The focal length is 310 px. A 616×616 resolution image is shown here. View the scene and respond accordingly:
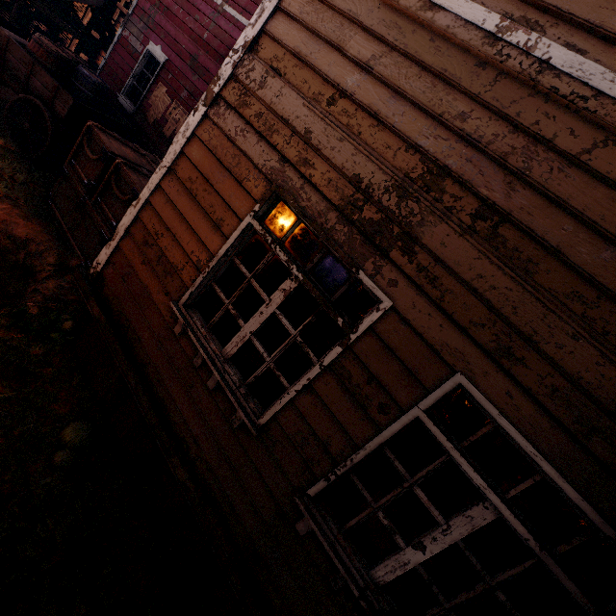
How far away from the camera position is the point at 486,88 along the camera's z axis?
1.95m

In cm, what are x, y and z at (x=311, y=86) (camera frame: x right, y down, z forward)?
(3, -181, 252)

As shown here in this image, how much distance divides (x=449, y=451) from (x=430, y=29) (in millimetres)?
2822

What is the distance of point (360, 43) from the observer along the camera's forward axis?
2.34 m

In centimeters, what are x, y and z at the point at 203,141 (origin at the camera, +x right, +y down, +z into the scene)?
(-101, -161, 298)

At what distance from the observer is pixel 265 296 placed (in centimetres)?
265

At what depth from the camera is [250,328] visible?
269 cm

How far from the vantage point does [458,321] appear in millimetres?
1946

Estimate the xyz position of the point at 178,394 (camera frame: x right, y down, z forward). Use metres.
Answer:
(-1.25, 0.83, 2.97)

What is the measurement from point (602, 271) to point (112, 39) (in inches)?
571

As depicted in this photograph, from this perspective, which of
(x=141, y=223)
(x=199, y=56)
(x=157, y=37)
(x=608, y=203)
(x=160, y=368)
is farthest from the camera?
(x=157, y=37)

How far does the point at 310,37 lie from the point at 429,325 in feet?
8.31

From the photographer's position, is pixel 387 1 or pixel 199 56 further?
pixel 199 56

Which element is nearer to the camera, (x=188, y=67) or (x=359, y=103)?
(x=359, y=103)

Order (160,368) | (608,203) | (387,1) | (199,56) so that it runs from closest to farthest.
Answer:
(608,203), (387,1), (160,368), (199,56)

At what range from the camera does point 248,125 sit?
2777 millimetres

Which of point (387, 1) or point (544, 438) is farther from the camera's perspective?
point (387, 1)

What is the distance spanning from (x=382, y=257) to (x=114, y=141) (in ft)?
18.6

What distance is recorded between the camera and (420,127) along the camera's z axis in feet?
6.95

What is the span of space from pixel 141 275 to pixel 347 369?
2434 millimetres

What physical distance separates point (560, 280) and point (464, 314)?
1.73ft

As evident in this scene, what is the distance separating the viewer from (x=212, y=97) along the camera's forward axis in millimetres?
2938

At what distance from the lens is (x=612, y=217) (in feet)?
5.44
